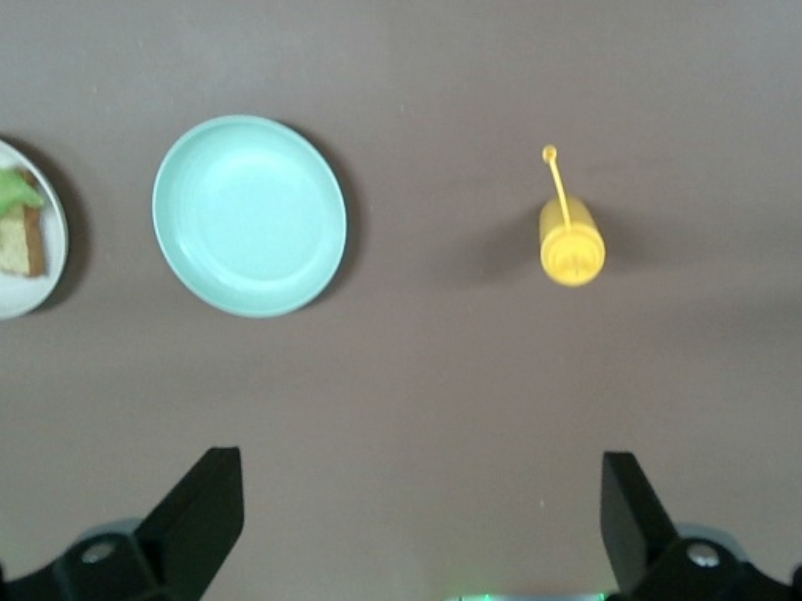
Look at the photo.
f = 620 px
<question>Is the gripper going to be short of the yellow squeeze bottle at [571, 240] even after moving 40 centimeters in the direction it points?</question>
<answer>No</answer>
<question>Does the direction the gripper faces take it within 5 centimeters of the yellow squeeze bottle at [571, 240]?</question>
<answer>No</answer>
